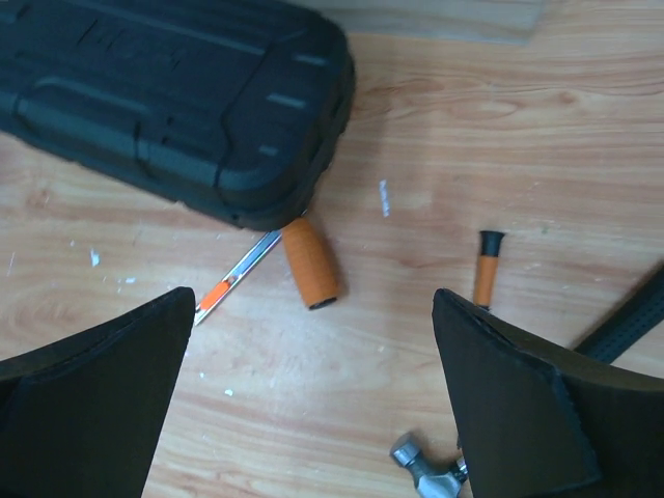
Input: The orange handle near (312, 269) within 8.5 cm of the fingers' ends?
a. No b. Yes
Output: a
